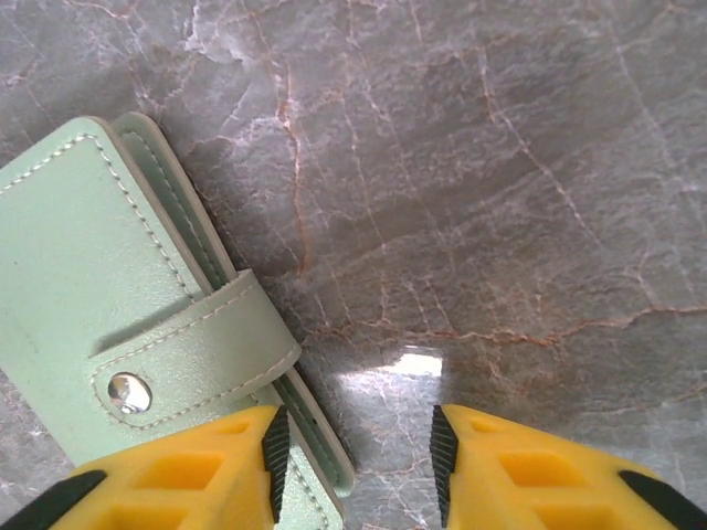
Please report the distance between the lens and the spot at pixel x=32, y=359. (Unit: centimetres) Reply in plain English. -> In camera coordinates, the spot at pixel x=32, y=359 has a depth of 10 centimetres.
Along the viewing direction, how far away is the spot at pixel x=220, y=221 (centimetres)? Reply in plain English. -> Measured from the camera, the spot at pixel x=220, y=221 is 10 centimetres away.
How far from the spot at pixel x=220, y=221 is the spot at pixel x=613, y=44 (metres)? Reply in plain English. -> distance from the spot at pixel x=613, y=44 to the spot at pixel x=220, y=221 is roughly 0.08 metres
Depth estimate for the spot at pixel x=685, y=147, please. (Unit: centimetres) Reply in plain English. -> The distance between the lens and the spot at pixel x=685, y=147 is 7 centimetres.
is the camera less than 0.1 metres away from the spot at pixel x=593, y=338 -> Yes
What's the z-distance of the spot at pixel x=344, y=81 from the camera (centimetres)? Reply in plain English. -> The spot at pixel x=344, y=81 sits 8 centimetres from the camera.
